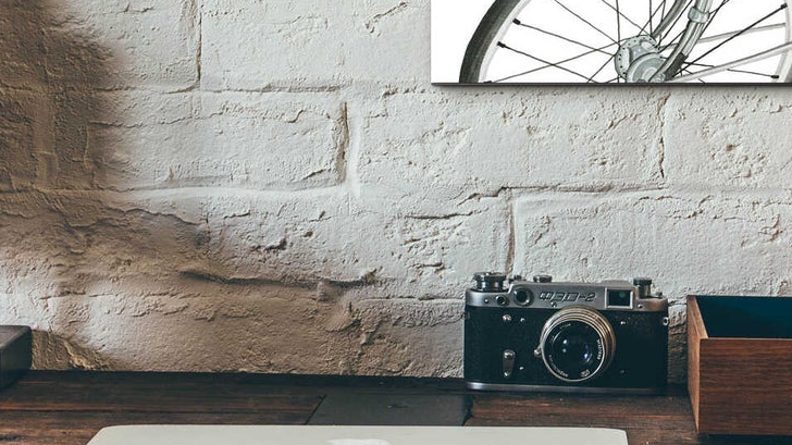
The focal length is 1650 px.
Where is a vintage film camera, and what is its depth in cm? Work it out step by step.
Pixel: (564, 334)
Edges: (465, 331), (666, 337)
Apparent span = √((666 − 465)² + (337 − 331)²) = 201 px
Physical span ≈ 14.4 cm
Distance = focal length × physical span / apparent span = 1650 × 14.4 / 201 = 118.2 cm
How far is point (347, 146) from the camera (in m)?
1.287
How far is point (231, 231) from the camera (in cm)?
129.0
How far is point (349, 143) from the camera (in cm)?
128.7
